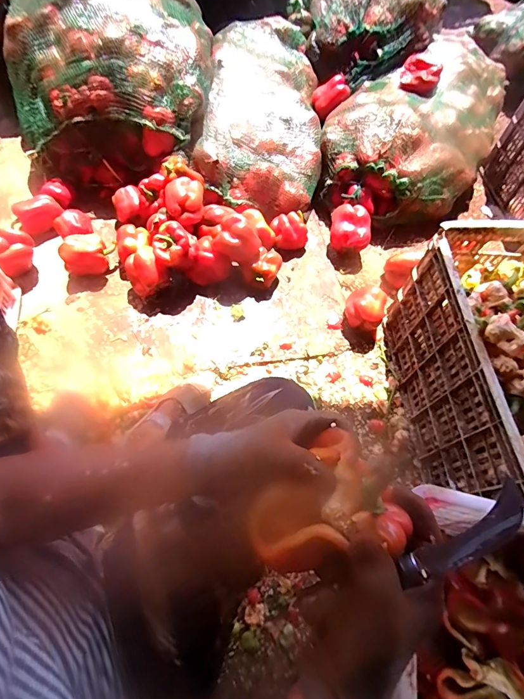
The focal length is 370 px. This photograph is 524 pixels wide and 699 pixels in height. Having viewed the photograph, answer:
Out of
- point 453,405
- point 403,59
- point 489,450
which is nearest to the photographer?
point 489,450

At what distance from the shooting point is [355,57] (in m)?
1.143

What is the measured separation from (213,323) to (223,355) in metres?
0.089

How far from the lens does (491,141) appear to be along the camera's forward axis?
114.3 centimetres

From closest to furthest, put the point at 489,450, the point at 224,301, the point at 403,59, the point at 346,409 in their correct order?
the point at 489,450, the point at 346,409, the point at 224,301, the point at 403,59

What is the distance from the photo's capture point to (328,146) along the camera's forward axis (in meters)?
1.029

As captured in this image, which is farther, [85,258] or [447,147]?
[447,147]

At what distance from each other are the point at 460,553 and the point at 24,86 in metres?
1.292

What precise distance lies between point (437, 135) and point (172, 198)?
770 mm

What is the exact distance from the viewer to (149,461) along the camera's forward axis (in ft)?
1.085

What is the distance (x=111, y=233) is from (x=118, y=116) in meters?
0.294

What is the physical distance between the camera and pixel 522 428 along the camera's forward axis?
0.588 meters

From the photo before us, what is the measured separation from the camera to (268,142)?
1.026 m

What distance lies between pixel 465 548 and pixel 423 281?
60.2cm

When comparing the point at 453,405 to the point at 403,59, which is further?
the point at 403,59

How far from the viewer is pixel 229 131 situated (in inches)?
39.57

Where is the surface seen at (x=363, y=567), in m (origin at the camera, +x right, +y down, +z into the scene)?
(0.065, 0.141, 0.244)

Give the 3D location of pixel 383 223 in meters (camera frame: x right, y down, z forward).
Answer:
(0.348, -0.366, 1.065)

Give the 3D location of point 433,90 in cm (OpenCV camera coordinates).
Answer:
(51.3, -77.9, 110.2)

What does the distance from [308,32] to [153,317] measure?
1.075 meters

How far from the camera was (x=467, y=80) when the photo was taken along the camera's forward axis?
113.1cm

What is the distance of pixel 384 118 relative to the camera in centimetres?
99.4
